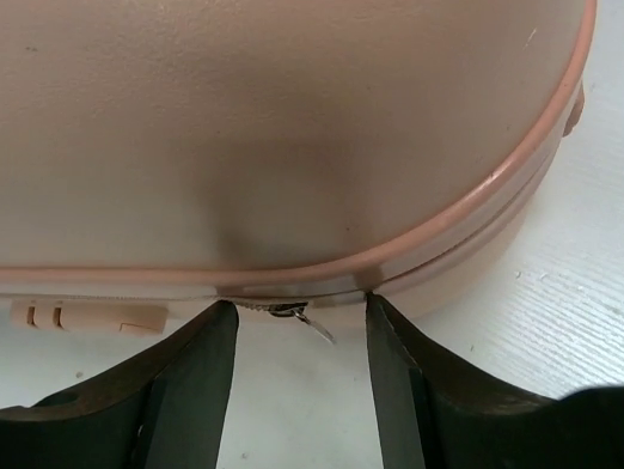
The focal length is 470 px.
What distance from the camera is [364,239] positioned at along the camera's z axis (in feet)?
0.405

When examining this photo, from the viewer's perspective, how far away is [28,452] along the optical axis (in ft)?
0.152

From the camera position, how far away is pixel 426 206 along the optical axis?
0.120m

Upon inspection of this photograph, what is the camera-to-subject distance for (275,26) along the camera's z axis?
0.305ft

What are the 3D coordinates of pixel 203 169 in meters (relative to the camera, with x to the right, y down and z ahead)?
(-0.026, -0.016, 0.112)

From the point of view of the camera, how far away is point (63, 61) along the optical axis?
9.9 centimetres

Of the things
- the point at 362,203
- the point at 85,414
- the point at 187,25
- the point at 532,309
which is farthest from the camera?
the point at 532,309

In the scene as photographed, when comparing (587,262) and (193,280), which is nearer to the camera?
(193,280)

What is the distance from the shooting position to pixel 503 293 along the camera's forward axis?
23.3 centimetres

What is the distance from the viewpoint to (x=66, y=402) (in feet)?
0.230

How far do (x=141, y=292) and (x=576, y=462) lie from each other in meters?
0.127

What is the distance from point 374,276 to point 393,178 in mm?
32

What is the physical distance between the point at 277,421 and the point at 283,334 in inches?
1.81

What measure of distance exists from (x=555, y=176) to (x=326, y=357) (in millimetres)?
155

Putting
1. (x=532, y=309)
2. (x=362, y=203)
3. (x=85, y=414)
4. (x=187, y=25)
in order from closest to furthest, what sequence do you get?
(x=85, y=414)
(x=187, y=25)
(x=362, y=203)
(x=532, y=309)

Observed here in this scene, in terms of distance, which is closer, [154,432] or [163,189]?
[154,432]

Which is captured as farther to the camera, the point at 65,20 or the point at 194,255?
the point at 194,255

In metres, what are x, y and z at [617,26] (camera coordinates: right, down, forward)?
(0.178, -0.121, 0.271)

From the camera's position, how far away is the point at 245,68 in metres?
0.097

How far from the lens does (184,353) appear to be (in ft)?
0.318

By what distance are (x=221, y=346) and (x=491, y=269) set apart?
0.535ft

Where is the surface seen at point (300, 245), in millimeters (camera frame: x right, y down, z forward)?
(-3, 3, 125)

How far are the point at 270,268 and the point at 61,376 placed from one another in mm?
242
